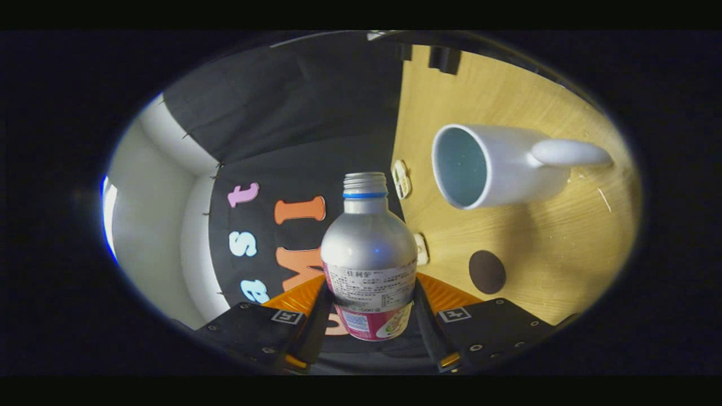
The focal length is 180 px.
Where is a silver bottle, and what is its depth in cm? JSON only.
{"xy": [369, 254], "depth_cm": 9.6}
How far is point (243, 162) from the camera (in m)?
1.02
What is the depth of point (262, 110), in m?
0.62
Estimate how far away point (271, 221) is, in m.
0.94
